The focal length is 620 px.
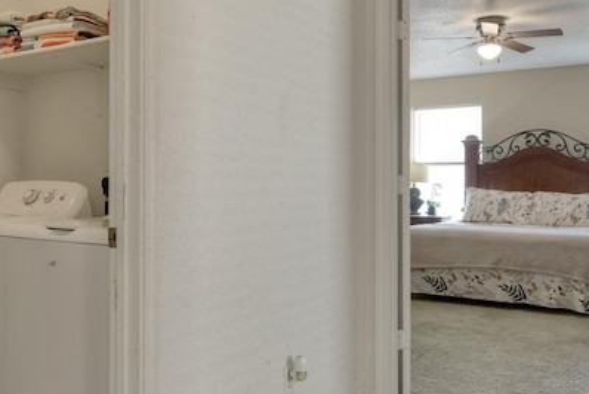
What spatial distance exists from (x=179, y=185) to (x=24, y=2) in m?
2.08

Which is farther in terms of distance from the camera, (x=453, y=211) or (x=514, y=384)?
(x=453, y=211)

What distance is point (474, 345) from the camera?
4046 millimetres

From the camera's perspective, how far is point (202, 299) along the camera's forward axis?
5.98 feet

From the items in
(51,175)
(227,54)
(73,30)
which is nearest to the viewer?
(227,54)

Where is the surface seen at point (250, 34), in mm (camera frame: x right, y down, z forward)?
(-145, -534, 2029)

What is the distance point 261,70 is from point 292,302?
2.75ft

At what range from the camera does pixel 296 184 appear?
90.3 inches

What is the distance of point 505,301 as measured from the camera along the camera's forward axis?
17.5ft

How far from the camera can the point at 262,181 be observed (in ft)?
6.85

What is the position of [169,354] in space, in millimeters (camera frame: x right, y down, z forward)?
(-347, 437, 1700)

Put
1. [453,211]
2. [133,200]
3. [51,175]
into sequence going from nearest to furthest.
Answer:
1. [133,200]
2. [51,175]
3. [453,211]

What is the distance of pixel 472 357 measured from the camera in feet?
12.4

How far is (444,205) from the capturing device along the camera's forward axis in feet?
25.6

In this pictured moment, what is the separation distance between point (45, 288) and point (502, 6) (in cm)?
409

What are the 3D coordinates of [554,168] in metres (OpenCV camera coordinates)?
(2.81, -0.32, 7.04)

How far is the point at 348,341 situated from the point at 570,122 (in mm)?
5455

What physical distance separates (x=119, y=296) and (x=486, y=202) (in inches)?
228

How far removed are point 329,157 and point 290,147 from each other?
0.31 metres

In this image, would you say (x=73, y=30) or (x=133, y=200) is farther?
(x=73, y=30)

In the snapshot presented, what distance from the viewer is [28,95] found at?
3180 mm

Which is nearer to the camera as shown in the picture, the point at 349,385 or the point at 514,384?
the point at 349,385

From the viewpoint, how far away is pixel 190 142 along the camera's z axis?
1.77m
